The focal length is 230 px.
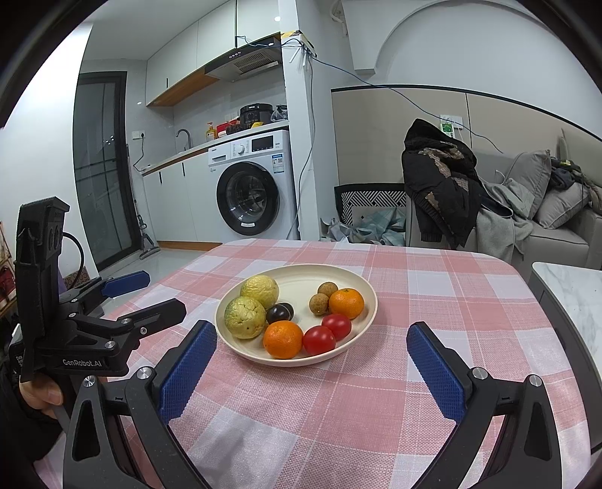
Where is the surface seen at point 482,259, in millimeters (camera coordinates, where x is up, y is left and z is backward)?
(2, -334, -363)

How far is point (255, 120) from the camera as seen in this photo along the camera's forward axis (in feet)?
4.672

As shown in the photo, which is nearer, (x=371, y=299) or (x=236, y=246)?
(x=371, y=299)

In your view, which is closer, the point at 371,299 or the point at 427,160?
the point at 371,299

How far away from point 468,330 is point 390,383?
122mm

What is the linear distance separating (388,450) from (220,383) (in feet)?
0.537

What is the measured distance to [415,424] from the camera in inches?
5.26

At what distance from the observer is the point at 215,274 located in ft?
1.377

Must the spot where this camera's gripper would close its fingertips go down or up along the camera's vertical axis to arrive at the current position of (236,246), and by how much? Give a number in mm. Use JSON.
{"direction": "up", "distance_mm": 73}

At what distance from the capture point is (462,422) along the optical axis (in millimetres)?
43

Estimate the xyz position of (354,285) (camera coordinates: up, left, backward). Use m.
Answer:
(-0.034, -0.058, -0.310)

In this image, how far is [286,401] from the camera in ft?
0.564

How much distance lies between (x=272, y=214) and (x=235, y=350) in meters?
1.186

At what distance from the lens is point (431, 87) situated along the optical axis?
112.0cm

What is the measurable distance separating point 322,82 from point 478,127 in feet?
3.729

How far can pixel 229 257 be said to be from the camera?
0.491m

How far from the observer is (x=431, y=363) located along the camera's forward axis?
0.079 meters

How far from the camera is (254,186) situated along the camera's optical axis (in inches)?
59.26

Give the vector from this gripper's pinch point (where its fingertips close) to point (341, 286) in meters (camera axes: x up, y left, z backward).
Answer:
(0.000, -0.040, -0.194)

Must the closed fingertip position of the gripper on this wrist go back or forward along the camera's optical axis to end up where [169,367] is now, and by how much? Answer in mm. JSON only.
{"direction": "back", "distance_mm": 62}

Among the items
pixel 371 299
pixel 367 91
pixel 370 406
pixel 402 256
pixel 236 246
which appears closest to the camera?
pixel 370 406

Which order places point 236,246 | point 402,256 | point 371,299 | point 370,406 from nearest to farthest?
point 370,406 < point 371,299 < point 402,256 < point 236,246

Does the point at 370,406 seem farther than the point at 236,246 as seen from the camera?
No

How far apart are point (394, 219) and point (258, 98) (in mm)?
1544

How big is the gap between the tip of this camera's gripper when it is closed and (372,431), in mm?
105

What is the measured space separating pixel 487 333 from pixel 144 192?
271.3 centimetres

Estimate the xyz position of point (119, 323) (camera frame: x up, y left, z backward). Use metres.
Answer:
(-0.038, 0.118, -0.101)
